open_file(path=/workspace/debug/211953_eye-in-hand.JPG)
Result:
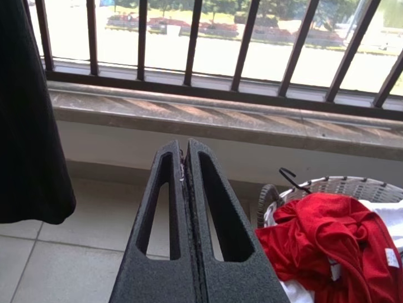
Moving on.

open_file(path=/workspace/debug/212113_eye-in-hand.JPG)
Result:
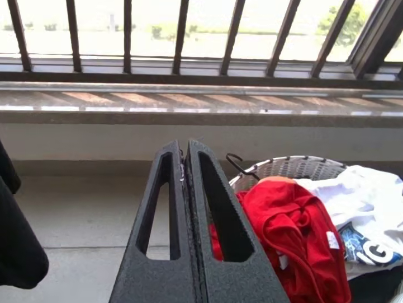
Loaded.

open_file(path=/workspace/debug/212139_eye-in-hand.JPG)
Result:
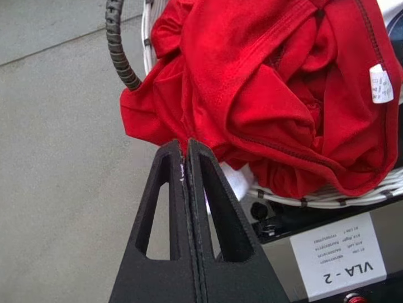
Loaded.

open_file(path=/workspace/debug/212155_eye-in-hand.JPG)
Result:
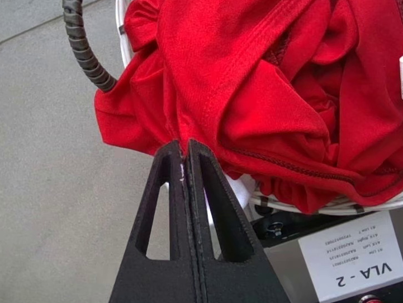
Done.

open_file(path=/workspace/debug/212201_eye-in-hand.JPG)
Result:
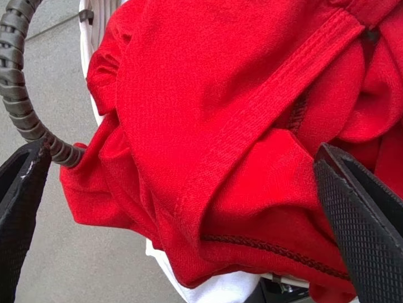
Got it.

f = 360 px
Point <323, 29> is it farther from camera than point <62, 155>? no
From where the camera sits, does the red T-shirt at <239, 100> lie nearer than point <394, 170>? yes
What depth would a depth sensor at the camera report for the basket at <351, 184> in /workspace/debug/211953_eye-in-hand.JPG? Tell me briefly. About 802 mm from the camera.
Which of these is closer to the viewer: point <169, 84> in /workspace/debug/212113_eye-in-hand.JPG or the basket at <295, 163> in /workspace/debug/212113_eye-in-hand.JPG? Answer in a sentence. It looks like the basket at <295, 163> in /workspace/debug/212113_eye-in-hand.JPG is nearer.
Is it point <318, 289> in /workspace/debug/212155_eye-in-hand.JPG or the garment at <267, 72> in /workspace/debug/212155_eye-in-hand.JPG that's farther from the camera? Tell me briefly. Farther: point <318, 289> in /workspace/debug/212155_eye-in-hand.JPG
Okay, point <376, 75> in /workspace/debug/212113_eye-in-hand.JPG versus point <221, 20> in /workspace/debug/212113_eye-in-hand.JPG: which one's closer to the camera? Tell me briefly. Closer: point <221, 20> in /workspace/debug/212113_eye-in-hand.JPG
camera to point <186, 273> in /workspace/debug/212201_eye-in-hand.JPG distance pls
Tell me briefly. Maybe 181 mm.
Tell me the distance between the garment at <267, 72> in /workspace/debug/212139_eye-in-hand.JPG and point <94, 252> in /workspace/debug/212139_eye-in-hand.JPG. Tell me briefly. Best guess: 568 mm.
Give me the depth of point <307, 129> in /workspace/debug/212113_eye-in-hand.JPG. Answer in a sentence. Its depth is about 1054 mm.
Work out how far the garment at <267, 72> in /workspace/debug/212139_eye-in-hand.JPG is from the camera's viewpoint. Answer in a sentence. That's 270 mm.
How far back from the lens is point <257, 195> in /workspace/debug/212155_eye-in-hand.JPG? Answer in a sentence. It's 319 mm away.
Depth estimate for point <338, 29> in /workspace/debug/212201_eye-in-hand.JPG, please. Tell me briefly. Approximately 160 mm.
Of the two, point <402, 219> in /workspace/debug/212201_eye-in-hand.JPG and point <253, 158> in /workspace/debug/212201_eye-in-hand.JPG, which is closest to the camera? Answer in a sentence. It looks like point <402, 219> in /workspace/debug/212201_eye-in-hand.JPG is nearer.
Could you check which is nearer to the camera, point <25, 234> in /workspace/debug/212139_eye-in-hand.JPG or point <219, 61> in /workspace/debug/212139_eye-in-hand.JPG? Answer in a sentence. I'd say point <219, 61> in /workspace/debug/212139_eye-in-hand.JPG.
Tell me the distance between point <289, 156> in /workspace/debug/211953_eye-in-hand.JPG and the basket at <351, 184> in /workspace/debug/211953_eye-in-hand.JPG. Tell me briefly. Roughly 243 mm in a straight line.
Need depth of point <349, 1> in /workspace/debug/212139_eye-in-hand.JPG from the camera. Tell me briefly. 287 mm from the camera.
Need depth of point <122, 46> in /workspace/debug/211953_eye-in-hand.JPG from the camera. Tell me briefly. Somewhere near 957 mm.
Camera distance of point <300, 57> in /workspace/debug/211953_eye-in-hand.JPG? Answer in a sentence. It's about 982 mm away.
